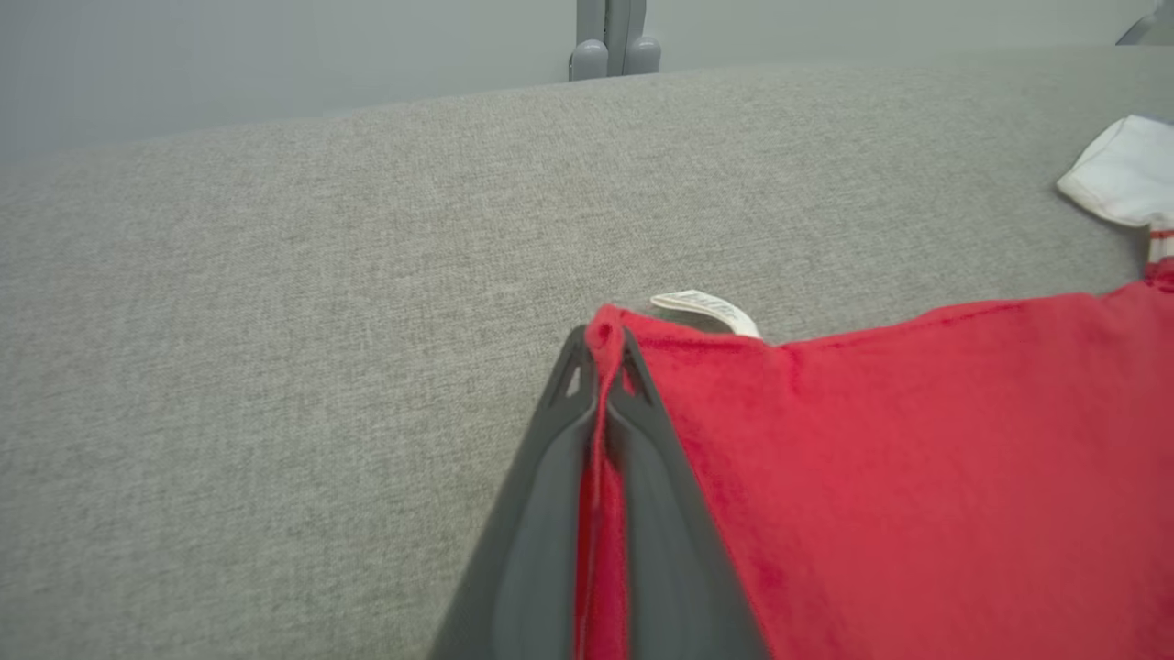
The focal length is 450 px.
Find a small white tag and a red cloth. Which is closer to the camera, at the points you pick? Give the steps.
Small white tag: at (686, 301), depth ≈ 14.4 cm
Red cloth: at (931, 455), depth ≈ 12.2 cm
Compare the depths: 12.2 < 14.4
Answer: red cloth
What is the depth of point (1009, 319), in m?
0.15
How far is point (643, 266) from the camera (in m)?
0.15
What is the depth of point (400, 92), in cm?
45.2
